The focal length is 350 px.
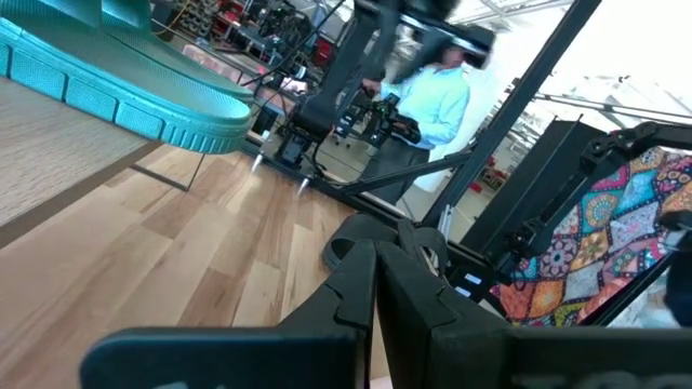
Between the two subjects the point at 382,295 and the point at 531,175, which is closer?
the point at 382,295

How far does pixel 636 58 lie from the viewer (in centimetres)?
351.3

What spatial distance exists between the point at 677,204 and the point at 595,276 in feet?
1.973

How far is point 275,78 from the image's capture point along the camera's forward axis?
184.2cm

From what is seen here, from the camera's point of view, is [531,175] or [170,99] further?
[531,175]

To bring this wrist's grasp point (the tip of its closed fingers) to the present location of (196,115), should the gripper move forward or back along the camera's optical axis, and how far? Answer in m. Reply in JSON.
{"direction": "forward", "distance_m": 0.094}

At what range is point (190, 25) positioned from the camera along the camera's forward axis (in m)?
4.338

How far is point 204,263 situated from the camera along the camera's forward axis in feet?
1.214

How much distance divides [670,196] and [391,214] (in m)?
2.091

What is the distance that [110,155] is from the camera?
17.6 centimetres

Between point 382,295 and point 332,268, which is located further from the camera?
point 332,268

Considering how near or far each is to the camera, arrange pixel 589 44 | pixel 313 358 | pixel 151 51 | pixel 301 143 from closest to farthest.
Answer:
pixel 313 358 → pixel 151 51 → pixel 301 143 → pixel 589 44

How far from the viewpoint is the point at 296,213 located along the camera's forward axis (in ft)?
1.998

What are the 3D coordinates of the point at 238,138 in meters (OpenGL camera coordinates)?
(-0.073, 0.039, -0.233)

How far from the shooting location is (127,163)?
0.185 meters

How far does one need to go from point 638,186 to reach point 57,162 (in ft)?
9.624

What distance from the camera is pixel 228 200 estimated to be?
1.694 feet

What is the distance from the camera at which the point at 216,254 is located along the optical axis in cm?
39.4

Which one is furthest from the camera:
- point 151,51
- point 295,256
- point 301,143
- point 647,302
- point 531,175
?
point 531,175

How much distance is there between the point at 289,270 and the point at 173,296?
155 mm

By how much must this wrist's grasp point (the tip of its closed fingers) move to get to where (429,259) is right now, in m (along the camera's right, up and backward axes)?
(0.115, -0.076, -0.426)

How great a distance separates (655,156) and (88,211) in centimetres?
298.4

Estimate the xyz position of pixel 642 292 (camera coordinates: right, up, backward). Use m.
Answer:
(1.589, -0.511, -1.869)

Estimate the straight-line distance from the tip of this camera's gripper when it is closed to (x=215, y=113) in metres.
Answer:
0.156

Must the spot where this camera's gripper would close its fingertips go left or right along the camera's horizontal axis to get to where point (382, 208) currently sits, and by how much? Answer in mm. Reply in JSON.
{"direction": "right", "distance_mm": 71}

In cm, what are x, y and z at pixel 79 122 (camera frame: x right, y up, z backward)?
(-14.5, 4.0, -18.6)

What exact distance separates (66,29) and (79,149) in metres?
0.116
